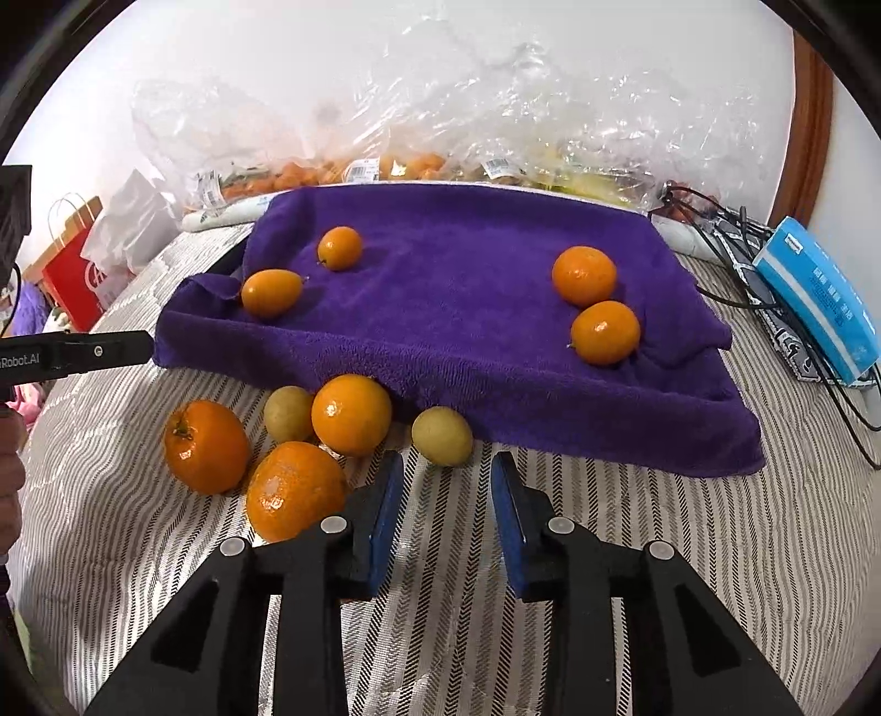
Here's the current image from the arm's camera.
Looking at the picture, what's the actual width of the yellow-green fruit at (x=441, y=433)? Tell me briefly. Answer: The width of the yellow-green fruit at (x=441, y=433) is 2.7 cm.
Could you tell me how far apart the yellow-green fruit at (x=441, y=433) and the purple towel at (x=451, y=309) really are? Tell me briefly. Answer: Going straight from the yellow-green fruit at (x=441, y=433) to the purple towel at (x=451, y=309) covers 9.4 cm.
